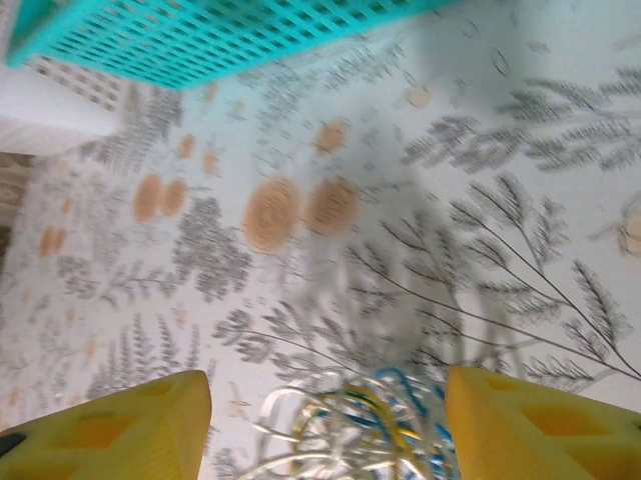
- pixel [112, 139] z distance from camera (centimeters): 38.0
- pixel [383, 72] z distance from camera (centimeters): 18.9
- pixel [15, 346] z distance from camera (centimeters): 42.5
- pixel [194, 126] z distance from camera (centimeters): 28.9
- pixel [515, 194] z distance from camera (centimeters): 14.0
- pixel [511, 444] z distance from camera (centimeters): 6.4
